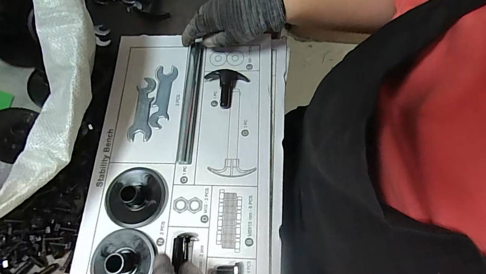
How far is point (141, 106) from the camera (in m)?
0.393
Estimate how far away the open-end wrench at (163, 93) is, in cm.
39.9
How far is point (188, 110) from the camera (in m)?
0.390
